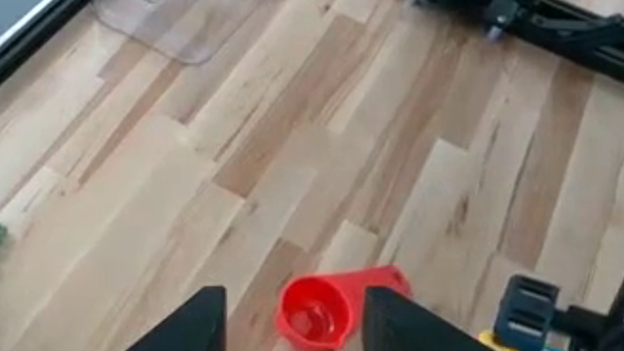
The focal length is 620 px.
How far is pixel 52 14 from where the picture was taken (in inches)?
25.37

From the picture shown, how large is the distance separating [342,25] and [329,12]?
0.03m

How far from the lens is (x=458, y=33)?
0.77 m

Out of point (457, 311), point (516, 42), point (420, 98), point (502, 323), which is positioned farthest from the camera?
point (516, 42)

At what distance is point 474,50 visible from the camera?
0.76m

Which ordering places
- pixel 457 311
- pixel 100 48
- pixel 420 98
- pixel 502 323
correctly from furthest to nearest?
pixel 420 98 → pixel 100 48 → pixel 457 311 → pixel 502 323

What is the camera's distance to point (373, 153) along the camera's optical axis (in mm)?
634

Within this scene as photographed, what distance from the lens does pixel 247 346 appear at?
1.623 ft

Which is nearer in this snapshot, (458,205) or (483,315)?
(483,315)

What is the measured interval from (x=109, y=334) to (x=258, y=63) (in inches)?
13.19

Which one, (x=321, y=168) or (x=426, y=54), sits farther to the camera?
(x=426, y=54)

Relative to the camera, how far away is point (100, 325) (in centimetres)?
47.8

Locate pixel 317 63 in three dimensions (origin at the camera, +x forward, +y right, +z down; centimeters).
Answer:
(69.3, 0.4, -12.2)

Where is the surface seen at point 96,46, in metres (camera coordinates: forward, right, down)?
(0.645, -0.230, -0.137)

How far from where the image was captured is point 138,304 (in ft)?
1.63

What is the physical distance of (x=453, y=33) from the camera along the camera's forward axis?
0.77 metres

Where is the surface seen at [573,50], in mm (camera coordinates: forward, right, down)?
(773, 306, -147)

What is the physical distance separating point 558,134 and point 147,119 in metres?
0.44

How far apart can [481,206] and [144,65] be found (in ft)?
1.22

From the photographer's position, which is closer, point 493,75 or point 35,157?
point 35,157

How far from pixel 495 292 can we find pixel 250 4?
1.323ft

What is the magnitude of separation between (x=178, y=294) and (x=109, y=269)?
63mm

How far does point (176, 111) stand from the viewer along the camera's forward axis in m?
0.62
